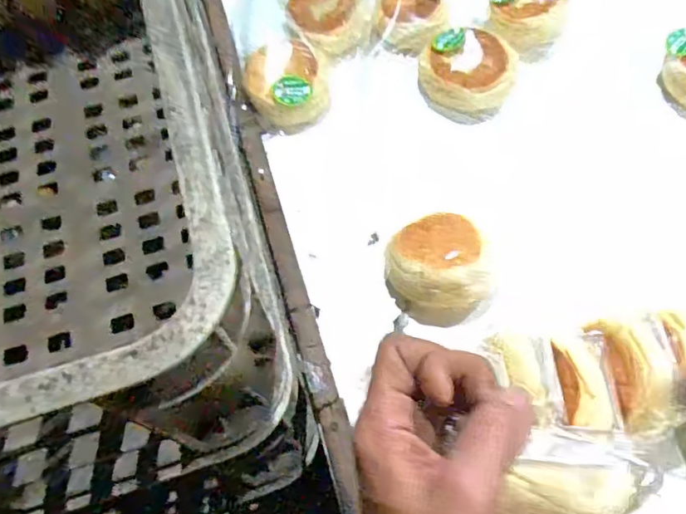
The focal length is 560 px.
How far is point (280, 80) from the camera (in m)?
0.55
